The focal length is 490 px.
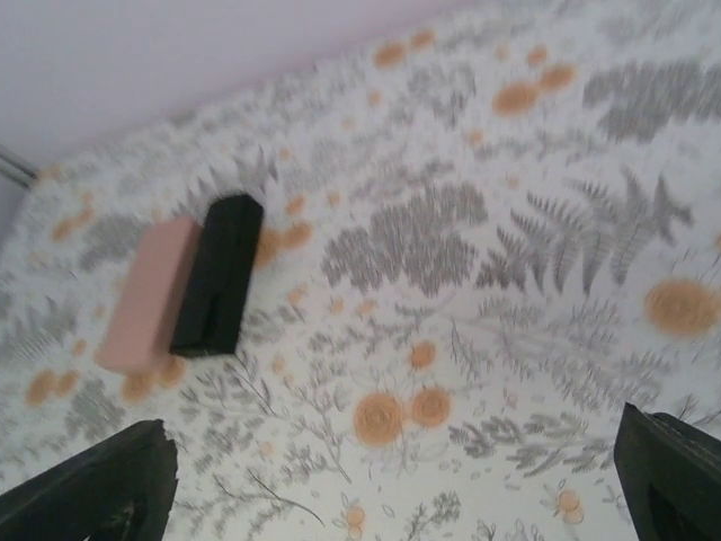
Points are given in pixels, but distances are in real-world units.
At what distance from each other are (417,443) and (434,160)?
0.249 metres

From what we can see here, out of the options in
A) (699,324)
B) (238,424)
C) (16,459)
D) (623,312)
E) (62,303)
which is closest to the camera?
(699,324)

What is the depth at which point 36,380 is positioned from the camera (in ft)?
1.800

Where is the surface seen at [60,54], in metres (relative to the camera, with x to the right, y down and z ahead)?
(-0.375, -0.271, 0.633)

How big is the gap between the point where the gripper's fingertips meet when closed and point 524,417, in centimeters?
23.8

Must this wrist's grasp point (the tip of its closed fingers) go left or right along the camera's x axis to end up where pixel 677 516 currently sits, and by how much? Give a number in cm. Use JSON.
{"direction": "right", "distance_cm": 4.5}

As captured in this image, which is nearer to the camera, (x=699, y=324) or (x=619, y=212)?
(x=699, y=324)

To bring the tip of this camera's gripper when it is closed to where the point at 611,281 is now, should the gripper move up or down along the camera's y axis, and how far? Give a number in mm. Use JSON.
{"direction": "up", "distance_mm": 28}

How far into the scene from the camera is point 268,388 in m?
0.405

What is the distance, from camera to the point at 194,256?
0.480 metres

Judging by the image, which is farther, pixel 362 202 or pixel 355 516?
pixel 362 202

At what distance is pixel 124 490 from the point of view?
8.3cm

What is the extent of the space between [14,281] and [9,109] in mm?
249

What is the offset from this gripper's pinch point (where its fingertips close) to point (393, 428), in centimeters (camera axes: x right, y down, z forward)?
(1.5, 7.7, 24.4)

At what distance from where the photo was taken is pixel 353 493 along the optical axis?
0.331 m

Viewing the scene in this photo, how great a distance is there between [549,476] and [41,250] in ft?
2.278

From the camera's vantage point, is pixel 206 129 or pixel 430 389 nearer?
pixel 430 389

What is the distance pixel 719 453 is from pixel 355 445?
0.300m

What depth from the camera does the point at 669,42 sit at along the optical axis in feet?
1.270

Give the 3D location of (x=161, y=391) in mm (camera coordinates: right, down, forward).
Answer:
(-182, 112, 458)

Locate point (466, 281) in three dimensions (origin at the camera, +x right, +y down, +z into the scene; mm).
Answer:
(83, 8, 368)

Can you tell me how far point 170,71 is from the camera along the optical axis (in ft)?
2.097

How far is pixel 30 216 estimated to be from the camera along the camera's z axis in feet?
2.442

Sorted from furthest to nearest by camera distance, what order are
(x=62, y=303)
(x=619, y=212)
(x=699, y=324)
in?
(x=62, y=303) > (x=619, y=212) > (x=699, y=324)

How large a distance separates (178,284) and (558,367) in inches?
14.09

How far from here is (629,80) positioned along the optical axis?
388 mm

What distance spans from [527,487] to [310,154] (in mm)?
384
